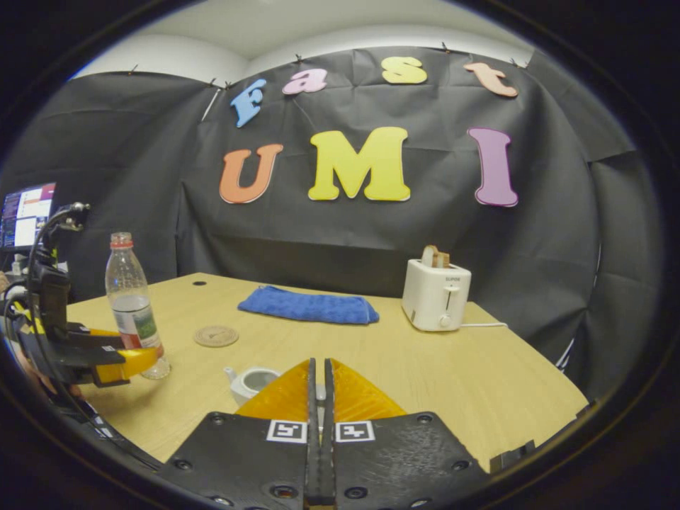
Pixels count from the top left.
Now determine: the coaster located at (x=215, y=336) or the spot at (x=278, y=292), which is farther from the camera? That would be the spot at (x=278, y=292).
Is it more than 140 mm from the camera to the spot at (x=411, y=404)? Yes.
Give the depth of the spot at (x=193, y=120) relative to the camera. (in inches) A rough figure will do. The camera is 37 in from the spot at (x=193, y=120).
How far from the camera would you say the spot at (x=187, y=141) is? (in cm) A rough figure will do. I'd estimate 94 cm.
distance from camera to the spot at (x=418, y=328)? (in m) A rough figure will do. About 0.48 m from the camera.
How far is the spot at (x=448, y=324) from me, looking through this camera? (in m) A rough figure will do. I'd estimate 0.46 m.
